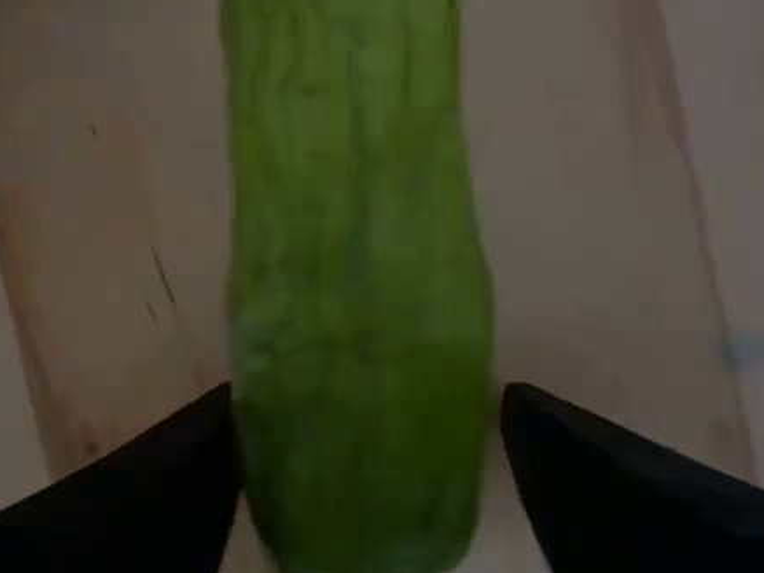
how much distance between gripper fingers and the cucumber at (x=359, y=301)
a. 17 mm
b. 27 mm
b.

